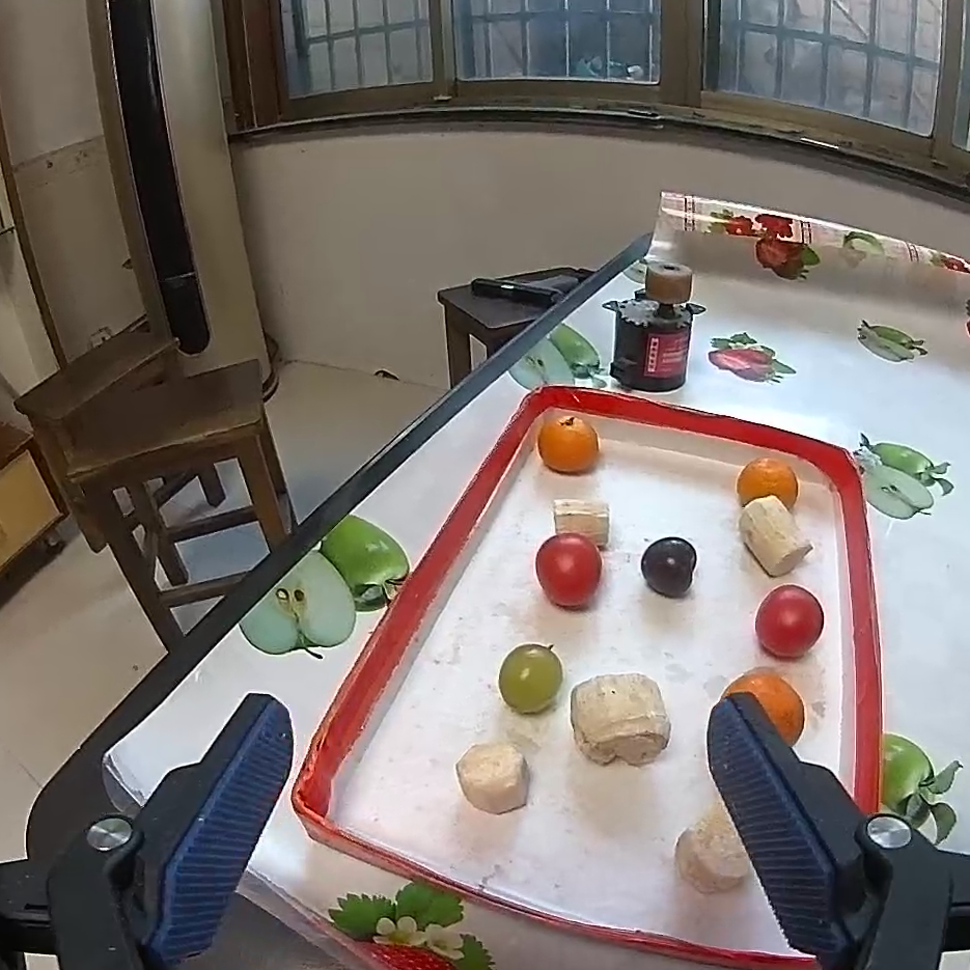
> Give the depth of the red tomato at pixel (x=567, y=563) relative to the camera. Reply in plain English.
Close to 29 cm.
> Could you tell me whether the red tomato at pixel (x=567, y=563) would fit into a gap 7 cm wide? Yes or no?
Yes
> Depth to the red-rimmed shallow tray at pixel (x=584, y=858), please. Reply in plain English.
It's 21 cm away.
